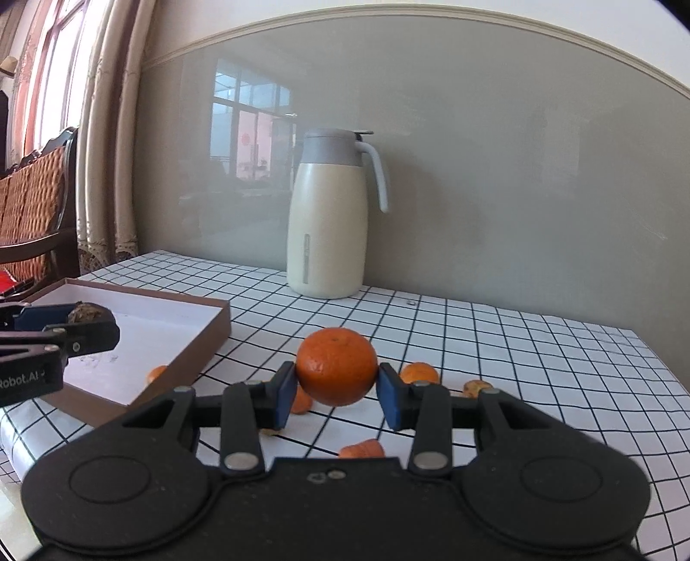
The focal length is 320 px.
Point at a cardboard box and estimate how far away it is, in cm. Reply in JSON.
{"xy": [178, 332], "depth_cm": 37.5}
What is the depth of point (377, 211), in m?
0.57
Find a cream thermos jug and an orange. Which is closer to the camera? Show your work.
Cream thermos jug: pixel (327, 225), depth ≈ 48.0 cm
Orange: pixel (336, 363), depth ≈ 13.4 cm
Compare the depths: 13.4 < 48.0
Closer to the camera: orange
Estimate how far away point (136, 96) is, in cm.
60.8
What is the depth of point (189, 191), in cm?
69.0
